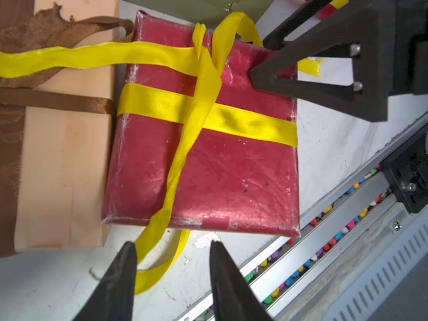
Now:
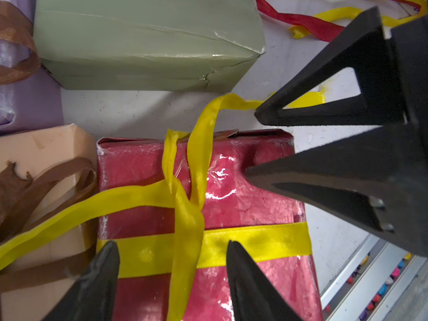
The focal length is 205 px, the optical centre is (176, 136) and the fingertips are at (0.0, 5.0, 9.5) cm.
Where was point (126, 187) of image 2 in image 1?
[159, 45]
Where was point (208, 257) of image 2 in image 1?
[214, 122]
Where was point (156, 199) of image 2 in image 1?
[182, 65]
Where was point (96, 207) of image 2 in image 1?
[131, 53]
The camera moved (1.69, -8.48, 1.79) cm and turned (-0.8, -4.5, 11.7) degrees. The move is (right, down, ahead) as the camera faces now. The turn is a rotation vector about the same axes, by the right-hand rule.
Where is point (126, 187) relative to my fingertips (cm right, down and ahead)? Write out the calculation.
Match in image 1: (159, 45)
Lens distortion: small
Corrected for the turn = (159, 45) rotated by (0.8, 4.5, -11.7) degrees = (157, 46)
Disparity in y = 46 - 187 = -141 px
Pixels from centre = 46 - 136 = -90 px
Depth = (focal length × move down - pixels from centre × move ahead) / disparity = (205 × (-8.48) - (-90) × 1.79) / (-141) = (-1738.4 - (-161.1)) / (-141) = -1577.3 / (-141) = 11.2 cm
Right of the camera ≈ -2.7 cm
Down from the camera ≈ 2.6 cm
Offset = (right, down, depth) - fingertips = (-2.7, 2.6, 11.2) - (0.0, 5.0, 9.5) = (-2.7, -2.4, 1.7) cm
Is that point where the fingertips would close? no
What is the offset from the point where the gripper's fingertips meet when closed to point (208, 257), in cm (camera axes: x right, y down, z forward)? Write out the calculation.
Match in image 1: (214, 122)
Lens distortion: small
Corrected for the turn = (214, 122) rotated by (0.8, 4.5, -11.7) degrees = (227, 110)
Disparity in y = 110 - 257 = -147 px
Pixels from centre = 110 - 136 = -26 px
Depth = (focal length × move down - pixels from centre × move ahead) / disparity = (205 × (-8.48) - (-26) × 1.79) / (-147) = (-1738.4 - (-46.54)) / (-147) = -1691.86 / (-147) = 11.5 cm
Right of the camera ≈ 1.8 cm
Down from the camera ≈ 6.4 cm
Offset = (right, down, depth) - fingertips = (1.8, 6.4, 11.5) - (0.0, 5.0, 9.5) = (1.8, 1.4, 2.0) cm
Is that point where the fingertips would close? no
